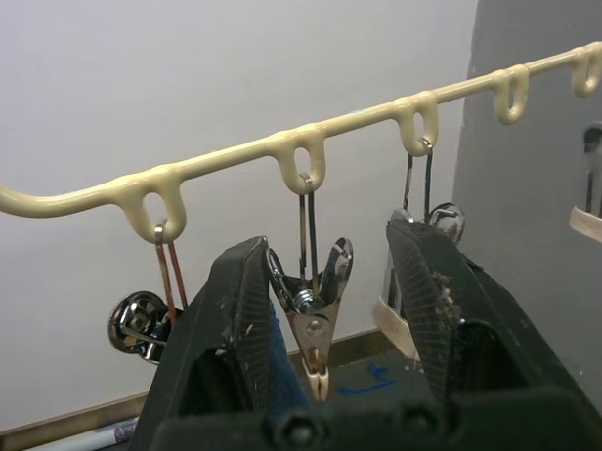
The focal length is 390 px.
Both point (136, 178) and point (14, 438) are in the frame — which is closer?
point (136, 178)

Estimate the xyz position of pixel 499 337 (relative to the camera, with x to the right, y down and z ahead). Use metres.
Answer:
(0.032, 0.018, 0.063)

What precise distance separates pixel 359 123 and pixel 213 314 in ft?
0.31

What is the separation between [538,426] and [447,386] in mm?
22

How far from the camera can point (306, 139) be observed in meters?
0.12

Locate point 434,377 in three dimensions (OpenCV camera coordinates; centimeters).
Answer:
(2.5, 2.9, 7.3)

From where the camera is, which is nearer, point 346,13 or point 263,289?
point 263,289

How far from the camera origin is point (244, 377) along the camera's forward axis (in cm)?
6.8

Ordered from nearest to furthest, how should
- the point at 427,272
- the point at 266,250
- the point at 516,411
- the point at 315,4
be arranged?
the point at 516,411
the point at 427,272
the point at 266,250
the point at 315,4

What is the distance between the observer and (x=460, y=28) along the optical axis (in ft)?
2.64

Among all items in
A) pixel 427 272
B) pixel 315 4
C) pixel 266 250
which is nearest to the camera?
pixel 427 272

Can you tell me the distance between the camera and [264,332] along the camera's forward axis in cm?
8.3

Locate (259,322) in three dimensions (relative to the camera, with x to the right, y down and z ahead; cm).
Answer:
(-0.9, 2.0, 8.0)

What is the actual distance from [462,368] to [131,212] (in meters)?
0.08

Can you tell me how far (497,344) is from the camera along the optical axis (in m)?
0.06

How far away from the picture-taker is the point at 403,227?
0.10 m

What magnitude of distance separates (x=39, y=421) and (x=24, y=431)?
5.5cm

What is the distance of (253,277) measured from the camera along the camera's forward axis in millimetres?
85

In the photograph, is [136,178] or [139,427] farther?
[136,178]

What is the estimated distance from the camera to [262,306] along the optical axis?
0.09 m

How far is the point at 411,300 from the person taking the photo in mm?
83

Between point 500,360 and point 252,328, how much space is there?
0.143ft
